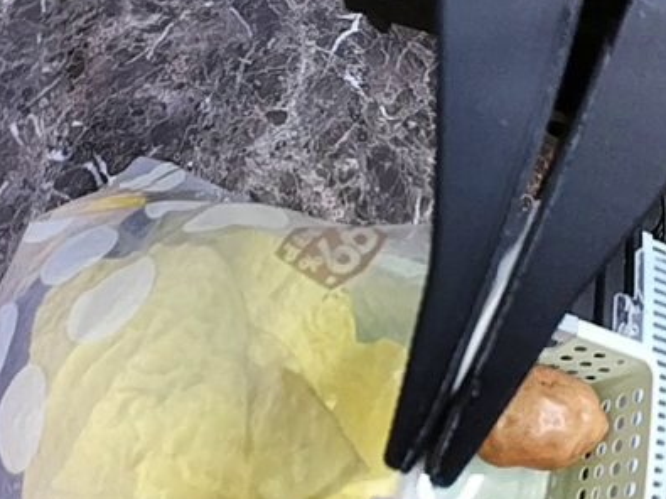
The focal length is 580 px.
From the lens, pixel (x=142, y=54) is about 17.2 inches away.
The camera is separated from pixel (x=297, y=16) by 19.3 inches.
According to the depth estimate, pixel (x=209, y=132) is 16.4 inches from the camera.
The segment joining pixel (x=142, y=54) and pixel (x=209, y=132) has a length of 3.9 inches.
